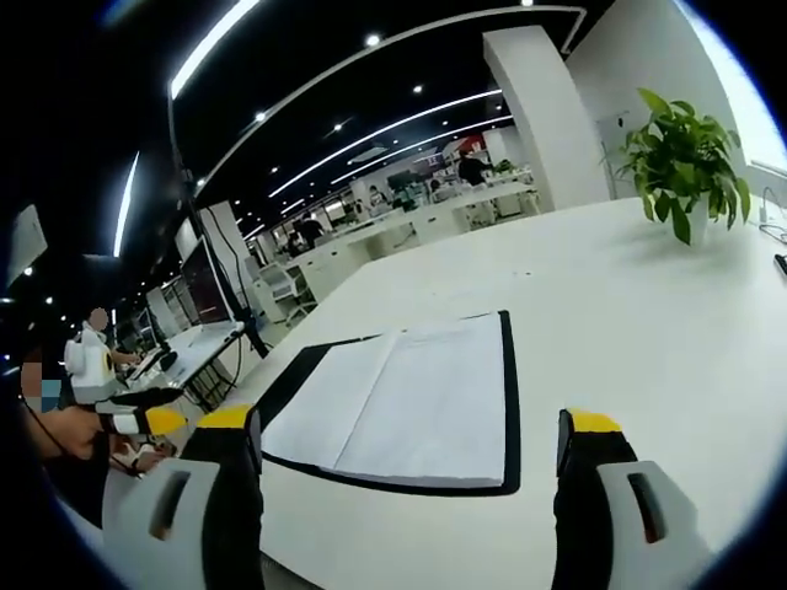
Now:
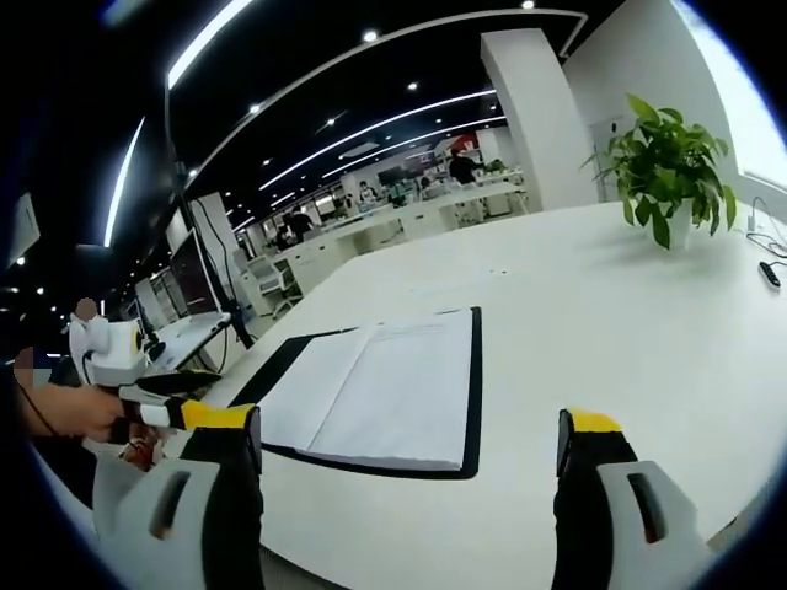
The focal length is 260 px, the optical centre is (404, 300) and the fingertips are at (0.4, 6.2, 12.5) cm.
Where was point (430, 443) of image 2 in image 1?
[469, 459]
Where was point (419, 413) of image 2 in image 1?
[455, 427]
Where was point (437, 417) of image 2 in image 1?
[474, 430]
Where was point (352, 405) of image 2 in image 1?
[380, 418]
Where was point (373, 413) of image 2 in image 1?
[403, 427]
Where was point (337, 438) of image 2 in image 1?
[366, 455]
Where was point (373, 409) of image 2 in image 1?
[403, 423]
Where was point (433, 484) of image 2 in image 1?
[472, 502]
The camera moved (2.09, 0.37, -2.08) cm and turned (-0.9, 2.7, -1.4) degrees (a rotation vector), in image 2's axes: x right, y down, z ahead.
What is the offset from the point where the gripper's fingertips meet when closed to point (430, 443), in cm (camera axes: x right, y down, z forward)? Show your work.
Same point in image 1: (469, 459)
Lens distortion: too large to triangulate
Depth ≈ 23.4 cm
Right of the camera ≈ 2.6 cm
Down from the camera ≈ 14.5 cm
From the fingertips = (right, down, depth) - fingertips = (2.6, 14.5, 23.4) - (0.4, 6.2, 12.5) = (2.2, 8.3, 10.9) cm
Between the fingers? no
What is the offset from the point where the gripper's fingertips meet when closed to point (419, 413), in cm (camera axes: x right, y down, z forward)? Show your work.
Same point in image 1: (455, 427)
Lens distortion: too large to triangulate
Depth ≈ 27.9 cm
Right of the camera ≈ 1.8 cm
Down from the camera ≈ 13.1 cm
From the fingertips = (right, down, depth) - fingertips = (1.8, 13.1, 27.9) - (0.4, 6.2, 12.5) = (1.4, 6.9, 15.4) cm
Between the fingers? no
